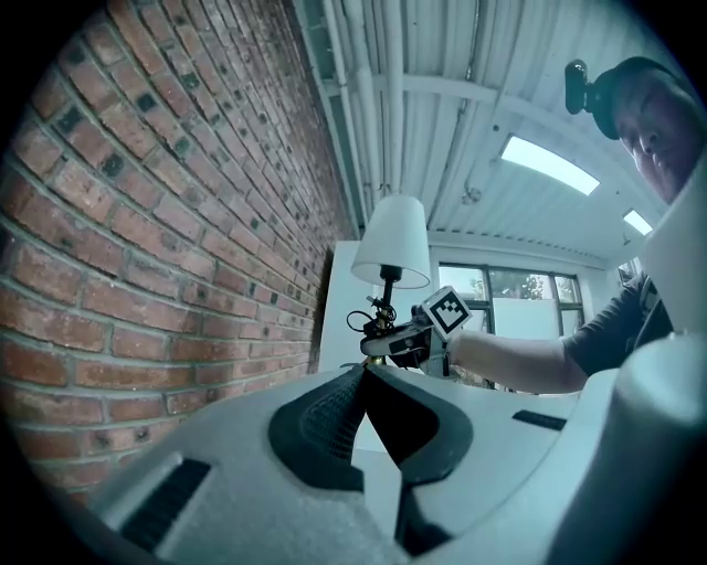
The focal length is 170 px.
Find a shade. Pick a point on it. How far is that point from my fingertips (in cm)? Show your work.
Where the fingertips would meet: at (370, 360), depth ≈ 11.0 cm
Shade: at (393, 240), depth ≈ 27.7 cm
Forward = object depth - fingertip depth = 27.7 - 11.0 = 16.7 cm
Right of the fingertips ≈ 5.2 cm
Down from the fingertips ≈ -12.9 cm
Straight-line distance = sqrt(forward^2 + right^2 + down^2) = sqrt(16.7^2 + 5.2^2 + (-12.9)^2) = 21.7 cm
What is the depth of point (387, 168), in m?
1.150
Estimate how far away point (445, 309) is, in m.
0.251
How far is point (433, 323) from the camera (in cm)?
25.0
